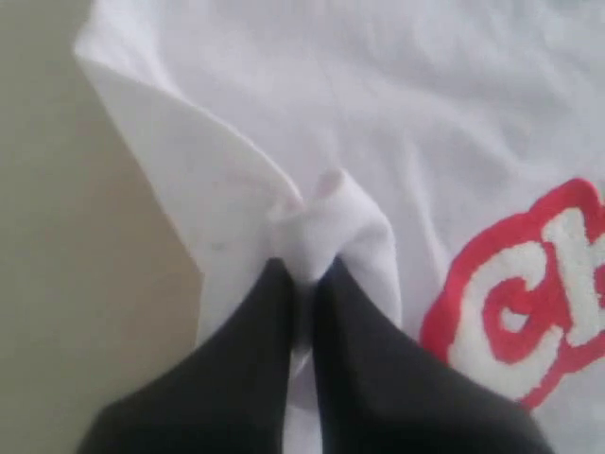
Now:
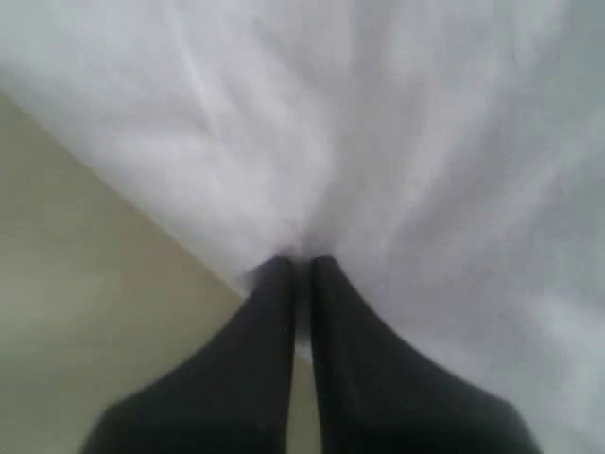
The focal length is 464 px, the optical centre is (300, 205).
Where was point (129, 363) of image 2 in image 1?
[158, 349]
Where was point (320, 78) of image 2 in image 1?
[331, 154]
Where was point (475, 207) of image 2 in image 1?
[415, 251]
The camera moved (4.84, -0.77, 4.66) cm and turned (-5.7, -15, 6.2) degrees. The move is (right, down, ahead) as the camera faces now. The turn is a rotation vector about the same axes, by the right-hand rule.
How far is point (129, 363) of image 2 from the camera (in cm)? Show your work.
Match in image 1: (158, 349)
Lens distortion: small
With the camera's turn undone = (158, 349) rotated by (5.7, 15, -6.2) degrees = (298, 302)
Shift in x = 298 - 129 = 169 px
Pixels from centre = 298 - 300 = -2 px
Depth = (focal length · move right - pixels from centre · move ahead) / shift = (464 · 4.84 - (-2) · 4.66) / 169 = (2245.76 - (-9.32)) / 169 = 2255.08 / 169 = 13.3 cm
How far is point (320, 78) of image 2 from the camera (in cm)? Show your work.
Match in image 1: (331, 154)
Lens distortion: small
With the camera's turn undone = (331, 154) rotated by (5.7, 15, -6.2) degrees = (451, 92)
Shift in x = 451 - 320 = 131 px
Pixels from centre = 451 - 300 = 151 px
Depth = (focal length · move right - pixels from centre · move ahead) / shift = (464 · 4.84 - 151 · 4.66) / 131 = (2245.76 - 703.66) / 131 = 1542.1 / 131 = 11.8 cm
